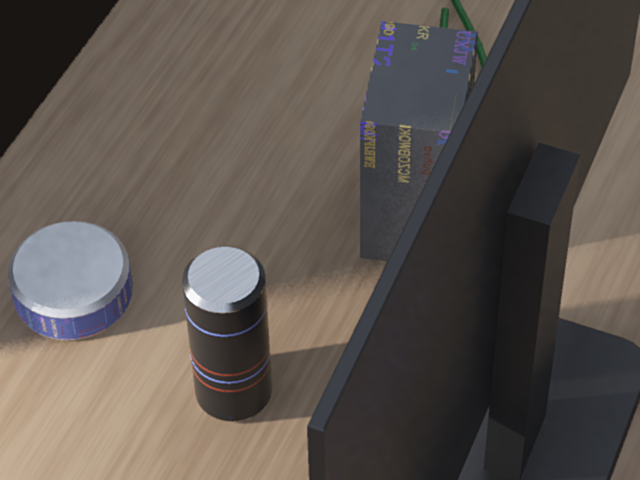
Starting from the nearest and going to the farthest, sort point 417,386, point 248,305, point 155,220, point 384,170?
point 417,386 → point 248,305 → point 384,170 → point 155,220

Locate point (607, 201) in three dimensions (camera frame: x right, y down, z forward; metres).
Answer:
(0.212, -0.028, 1.468)

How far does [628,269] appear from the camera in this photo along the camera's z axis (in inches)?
56.25

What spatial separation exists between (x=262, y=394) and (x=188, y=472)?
7.2 cm

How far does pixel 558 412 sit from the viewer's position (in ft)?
4.41

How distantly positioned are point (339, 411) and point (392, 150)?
1.650 ft

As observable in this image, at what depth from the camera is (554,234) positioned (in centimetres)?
112.4

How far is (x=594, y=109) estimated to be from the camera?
132.1 centimetres

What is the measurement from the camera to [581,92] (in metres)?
1.24

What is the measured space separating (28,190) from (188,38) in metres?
0.19

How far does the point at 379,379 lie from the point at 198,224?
0.56 m

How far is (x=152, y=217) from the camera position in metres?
1.47

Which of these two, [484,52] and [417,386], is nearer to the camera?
[417,386]

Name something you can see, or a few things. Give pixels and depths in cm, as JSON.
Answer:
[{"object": "box", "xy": [407, 122], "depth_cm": 132.0}]

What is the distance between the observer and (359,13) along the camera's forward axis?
1.59 m

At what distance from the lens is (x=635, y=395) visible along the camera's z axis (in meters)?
1.35

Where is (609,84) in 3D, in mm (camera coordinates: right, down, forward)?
(197, -106, 1353)

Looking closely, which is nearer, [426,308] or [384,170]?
[426,308]
